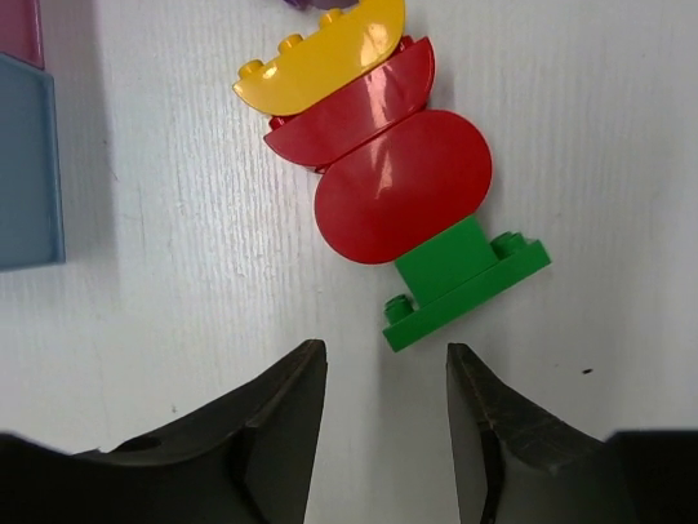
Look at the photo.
> Assuming the yellow-orange lego @ (x=356, y=40) stays put, should the green brick @ (x=457, y=254) be carried down or up in the picture to reach it?
up
> quick one: does the green brick @ (x=457, y=254) have to move left or right to line up with the gripper?
left
> Does the yellow-orange lego @ (x=356, y=40) lie to the left of the claw here? Return a boolean.
true
